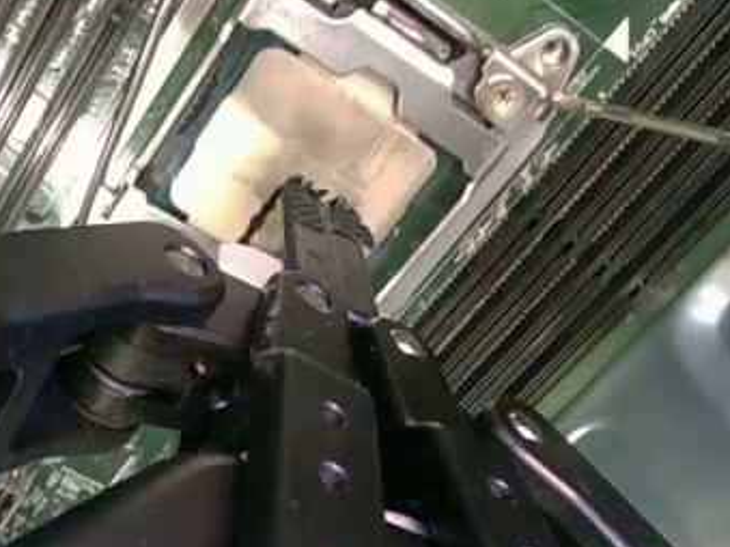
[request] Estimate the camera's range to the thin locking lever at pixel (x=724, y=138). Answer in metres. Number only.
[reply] 0.181
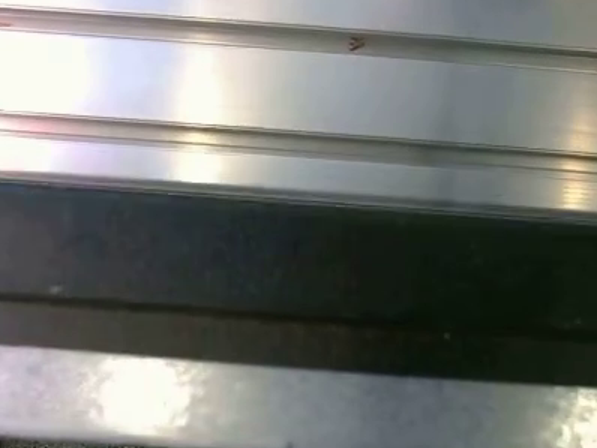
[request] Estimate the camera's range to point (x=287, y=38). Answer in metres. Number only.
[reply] 0.224
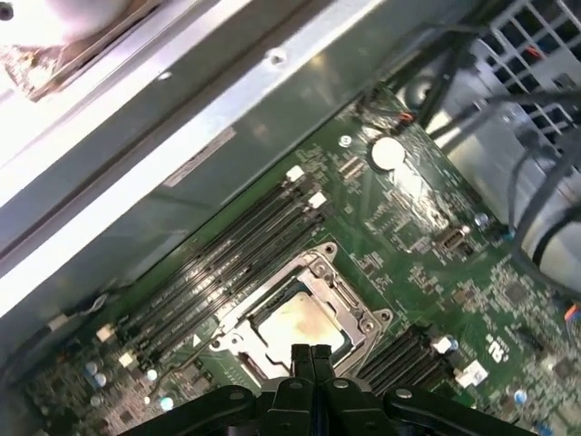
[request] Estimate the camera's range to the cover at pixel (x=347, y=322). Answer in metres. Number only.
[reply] 0.222
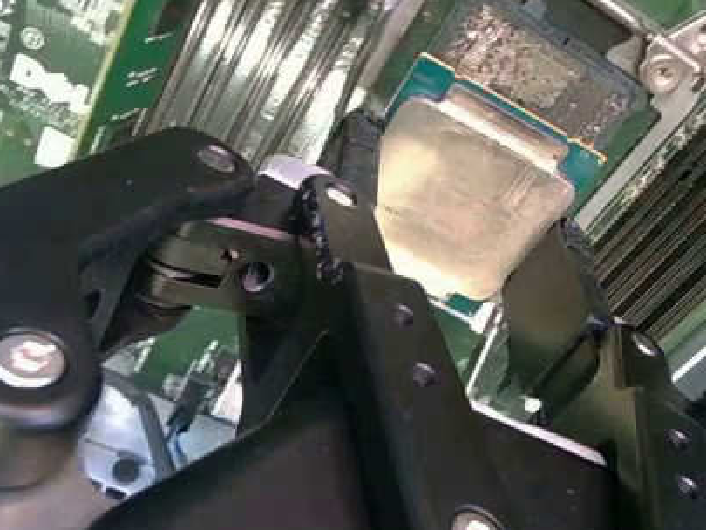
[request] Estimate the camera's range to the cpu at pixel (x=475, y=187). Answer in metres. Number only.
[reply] 0.142
